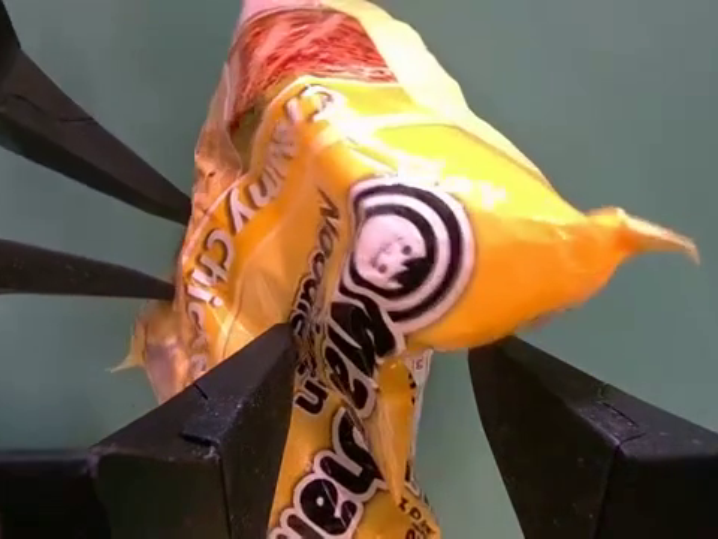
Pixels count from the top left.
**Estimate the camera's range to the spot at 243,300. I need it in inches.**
The camera is 4.5 in from the spot at 243,300.

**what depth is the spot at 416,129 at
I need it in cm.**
Its depth is about 8.6 cm.

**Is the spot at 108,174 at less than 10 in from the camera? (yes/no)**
yes

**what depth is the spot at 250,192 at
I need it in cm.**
About 10.9 cm.

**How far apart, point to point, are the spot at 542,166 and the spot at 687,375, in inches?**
I get 2.4 in.

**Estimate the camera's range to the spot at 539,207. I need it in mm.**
The depth is 72 mm.

